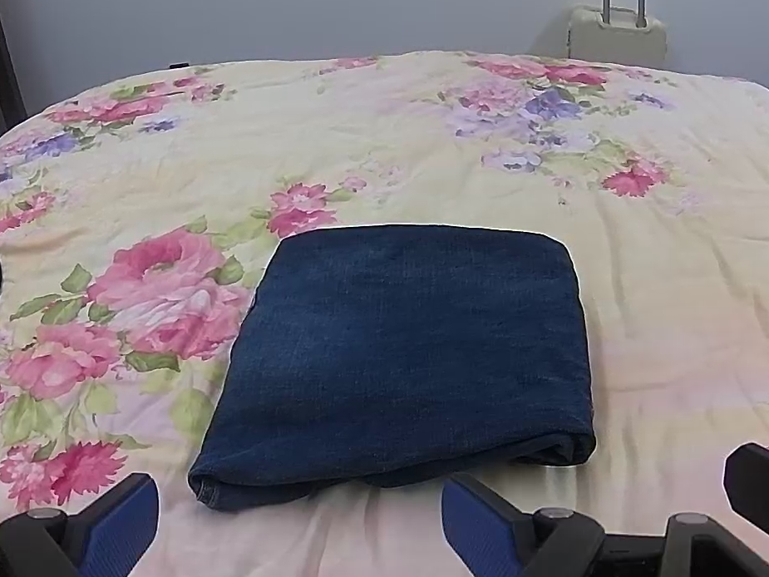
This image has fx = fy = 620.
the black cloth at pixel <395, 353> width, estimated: 28.2 centimetres
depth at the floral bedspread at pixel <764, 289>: 49.8 centimetres
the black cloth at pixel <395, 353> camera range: 45.6 centimetres
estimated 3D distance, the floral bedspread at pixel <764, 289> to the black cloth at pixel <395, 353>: 40.7 centimetres
